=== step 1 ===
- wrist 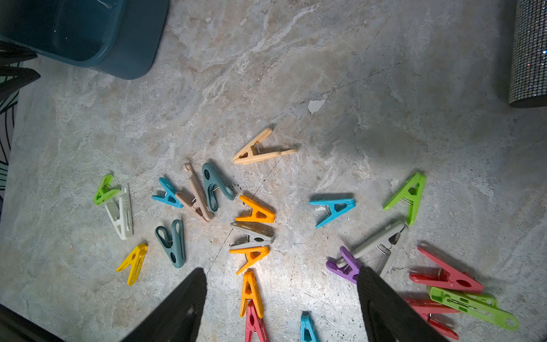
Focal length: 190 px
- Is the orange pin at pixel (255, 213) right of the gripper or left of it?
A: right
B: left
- B: left
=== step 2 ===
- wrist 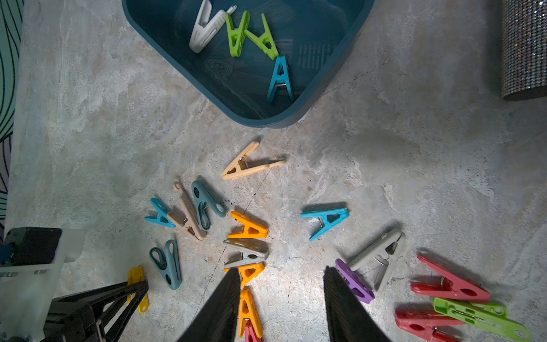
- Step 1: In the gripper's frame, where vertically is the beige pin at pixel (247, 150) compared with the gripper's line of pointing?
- 5 mm up.
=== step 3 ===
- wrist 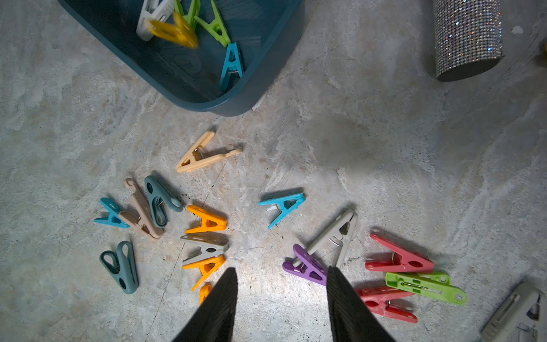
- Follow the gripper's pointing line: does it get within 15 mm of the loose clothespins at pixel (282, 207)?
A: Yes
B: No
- B: No
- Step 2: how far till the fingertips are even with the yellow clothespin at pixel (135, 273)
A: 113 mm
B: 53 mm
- A: 113 mm
